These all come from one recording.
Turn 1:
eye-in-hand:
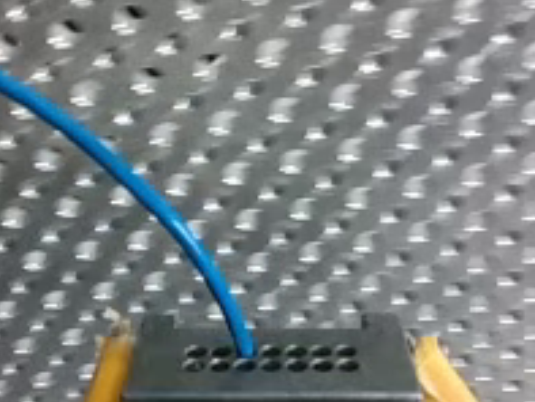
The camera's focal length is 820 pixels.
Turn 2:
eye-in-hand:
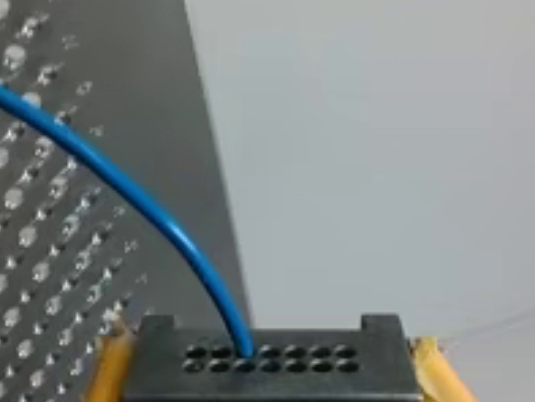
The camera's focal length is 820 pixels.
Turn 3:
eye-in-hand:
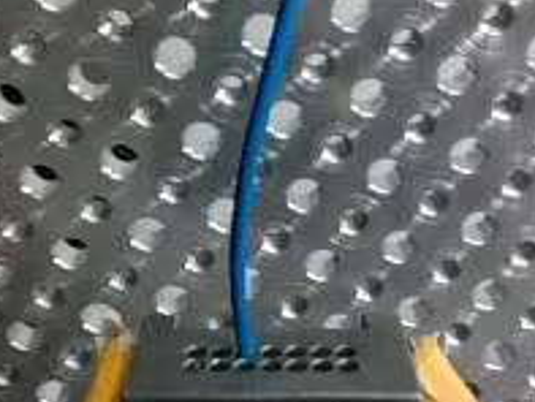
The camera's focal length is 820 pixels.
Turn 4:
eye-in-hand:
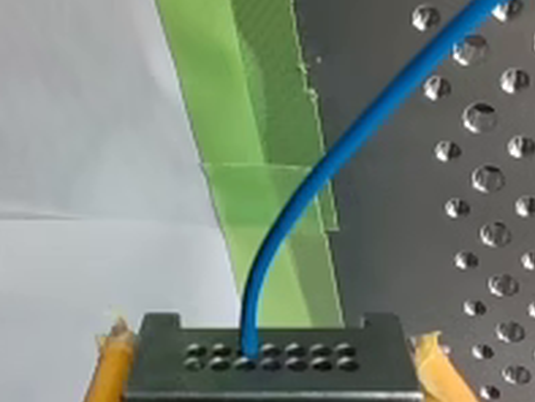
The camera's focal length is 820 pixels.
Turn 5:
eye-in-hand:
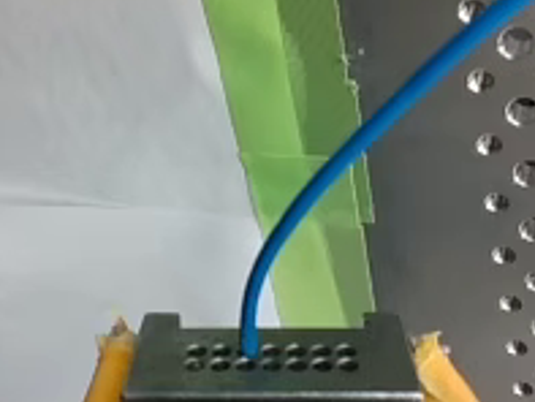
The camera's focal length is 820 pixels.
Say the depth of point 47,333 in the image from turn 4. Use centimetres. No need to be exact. 37 cm
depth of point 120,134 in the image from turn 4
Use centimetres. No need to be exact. 28 cm
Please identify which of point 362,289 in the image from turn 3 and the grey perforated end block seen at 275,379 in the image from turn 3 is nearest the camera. the grey perforated end block seen at 275,379 in the image from turn 3
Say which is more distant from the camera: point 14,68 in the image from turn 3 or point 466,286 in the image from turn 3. point 466,286 in the image from turn 3
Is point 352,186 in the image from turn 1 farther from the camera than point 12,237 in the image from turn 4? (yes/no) no
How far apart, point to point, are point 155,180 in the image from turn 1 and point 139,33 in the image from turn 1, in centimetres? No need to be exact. 5 cm
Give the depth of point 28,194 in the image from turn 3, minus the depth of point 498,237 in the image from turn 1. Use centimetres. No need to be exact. -10 cm
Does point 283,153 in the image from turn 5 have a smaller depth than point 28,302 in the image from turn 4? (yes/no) yes
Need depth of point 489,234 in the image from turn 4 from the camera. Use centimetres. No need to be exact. 25 cm
